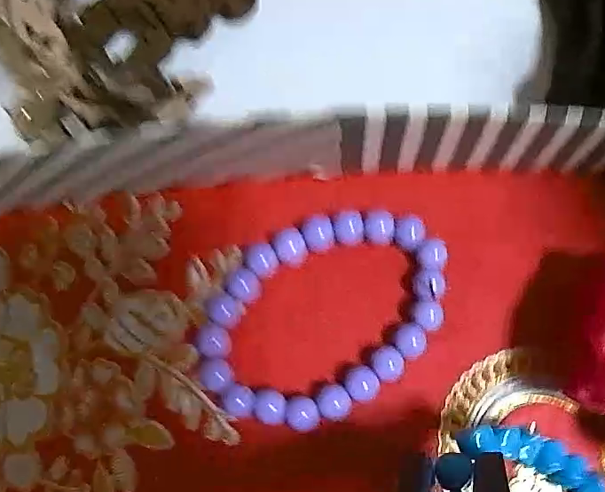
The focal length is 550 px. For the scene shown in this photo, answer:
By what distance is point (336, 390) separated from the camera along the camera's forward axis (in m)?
0.143

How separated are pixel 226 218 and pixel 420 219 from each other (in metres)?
0.061

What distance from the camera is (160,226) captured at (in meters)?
0.174

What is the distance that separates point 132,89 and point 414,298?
0.104 m

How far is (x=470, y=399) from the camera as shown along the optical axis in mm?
145

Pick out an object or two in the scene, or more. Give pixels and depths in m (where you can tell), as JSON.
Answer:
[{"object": "brown bracelet", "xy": [161, 8]}, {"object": "purple bead bracelet", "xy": [323, 318]}, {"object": "red tablecloth", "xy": [365, 443], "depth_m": 0.143}, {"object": "blue bracelet", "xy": [569, 488]}, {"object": "striped tray", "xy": [455, 138], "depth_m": 0.151}]

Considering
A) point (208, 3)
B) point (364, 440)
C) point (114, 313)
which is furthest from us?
point (208, 3)

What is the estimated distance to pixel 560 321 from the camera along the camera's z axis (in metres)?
0.151

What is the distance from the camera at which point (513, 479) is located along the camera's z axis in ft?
0.445

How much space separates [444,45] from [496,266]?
8.9cm

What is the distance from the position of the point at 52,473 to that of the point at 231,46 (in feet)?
0.515

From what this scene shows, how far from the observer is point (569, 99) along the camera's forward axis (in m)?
0.162

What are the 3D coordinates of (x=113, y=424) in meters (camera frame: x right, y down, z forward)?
(-0.059, 0.050, 0.151)

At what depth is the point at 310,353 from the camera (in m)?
0.153

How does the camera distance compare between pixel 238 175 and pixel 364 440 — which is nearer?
pixel 364 440

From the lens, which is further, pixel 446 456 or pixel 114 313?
pixel 114 313

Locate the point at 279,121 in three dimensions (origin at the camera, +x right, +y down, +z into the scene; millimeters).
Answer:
(-7, -33, 143)

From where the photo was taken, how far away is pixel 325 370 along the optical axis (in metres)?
0.151
